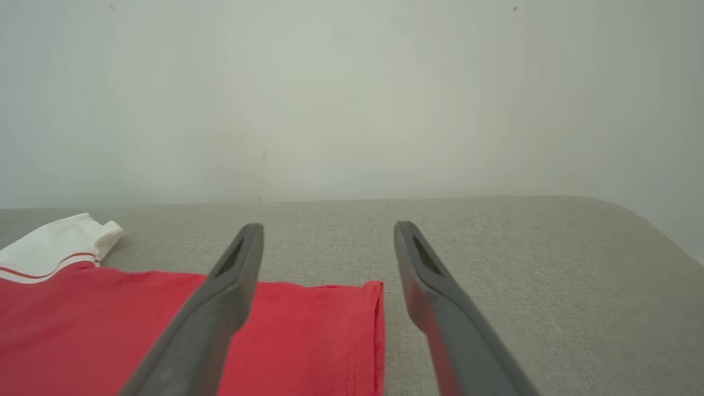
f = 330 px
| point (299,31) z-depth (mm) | 481 |
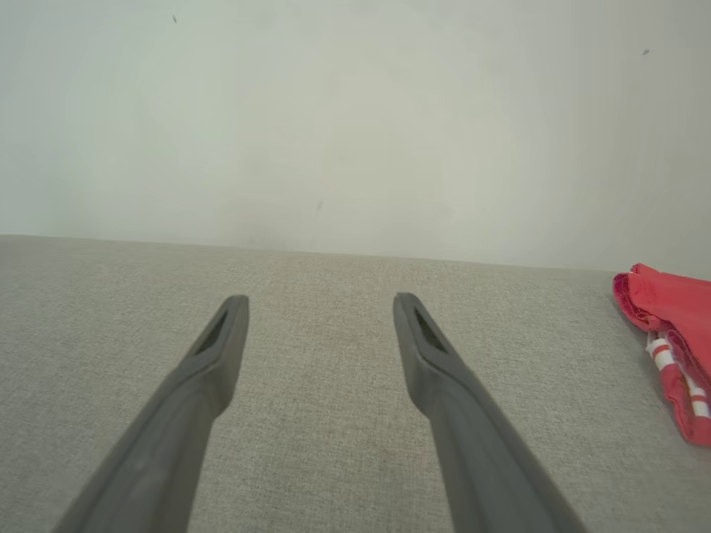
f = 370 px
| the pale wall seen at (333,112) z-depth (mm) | 500 |
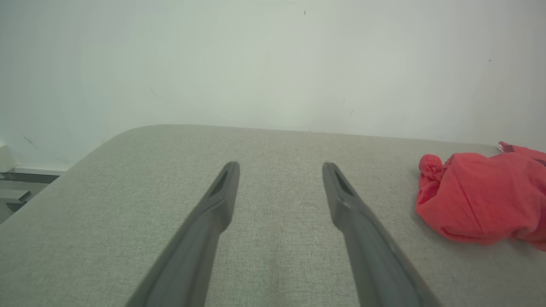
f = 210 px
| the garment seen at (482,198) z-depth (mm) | 199 |
